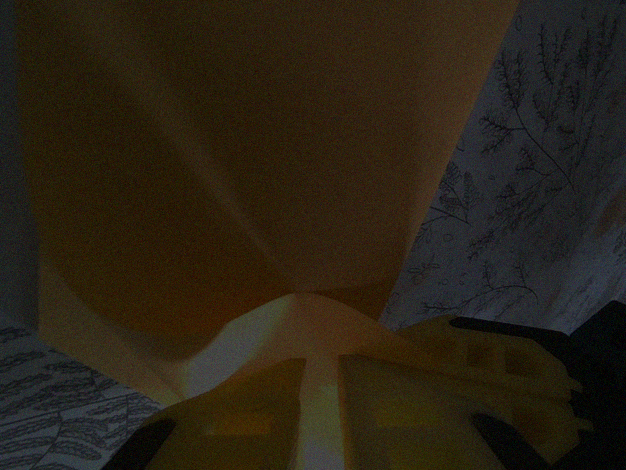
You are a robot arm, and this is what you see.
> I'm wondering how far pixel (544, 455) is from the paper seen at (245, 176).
Approximately 97 mm.
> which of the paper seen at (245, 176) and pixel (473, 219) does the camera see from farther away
Pixel (473, 219).
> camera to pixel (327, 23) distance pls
Approximately 76 mm.
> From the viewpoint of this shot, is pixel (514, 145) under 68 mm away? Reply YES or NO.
NO.
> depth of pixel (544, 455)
Approximately 92 mm.
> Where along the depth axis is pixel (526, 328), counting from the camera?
Approximately 124 mm.
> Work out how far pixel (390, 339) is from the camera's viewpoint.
Approximately 103 mm.
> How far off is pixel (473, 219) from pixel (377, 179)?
Approximately 63 mm.
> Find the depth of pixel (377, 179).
Approximately 104 mm.
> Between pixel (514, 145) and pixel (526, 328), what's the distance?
Approximately 66 mm.
